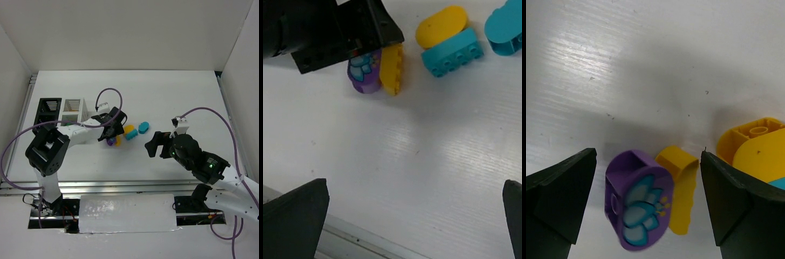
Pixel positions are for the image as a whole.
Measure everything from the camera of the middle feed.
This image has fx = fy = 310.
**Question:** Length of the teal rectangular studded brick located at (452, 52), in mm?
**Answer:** 64

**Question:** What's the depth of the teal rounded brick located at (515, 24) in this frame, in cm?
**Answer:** 30.9

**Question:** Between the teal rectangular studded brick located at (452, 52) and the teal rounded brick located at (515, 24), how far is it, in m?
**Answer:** 0.069

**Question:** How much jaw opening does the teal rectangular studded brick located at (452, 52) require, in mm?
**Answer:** 33

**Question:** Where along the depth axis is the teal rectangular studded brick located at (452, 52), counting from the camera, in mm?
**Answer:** 332

